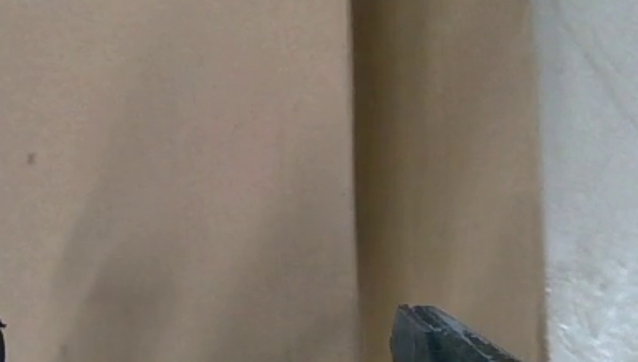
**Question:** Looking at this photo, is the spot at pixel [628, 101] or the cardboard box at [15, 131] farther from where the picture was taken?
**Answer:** The spot at pixel [628, 101].

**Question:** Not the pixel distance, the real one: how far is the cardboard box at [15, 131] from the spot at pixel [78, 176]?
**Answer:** Around 20 mm.

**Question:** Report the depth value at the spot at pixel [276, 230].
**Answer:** Around 167 mm.

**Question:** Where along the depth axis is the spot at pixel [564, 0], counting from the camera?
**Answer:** Around 237 mm.

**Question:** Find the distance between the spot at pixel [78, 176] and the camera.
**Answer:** Around 168 mm.

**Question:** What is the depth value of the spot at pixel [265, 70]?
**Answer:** Around 170 mm.

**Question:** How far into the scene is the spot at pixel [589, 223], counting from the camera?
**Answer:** Around 231 mm.

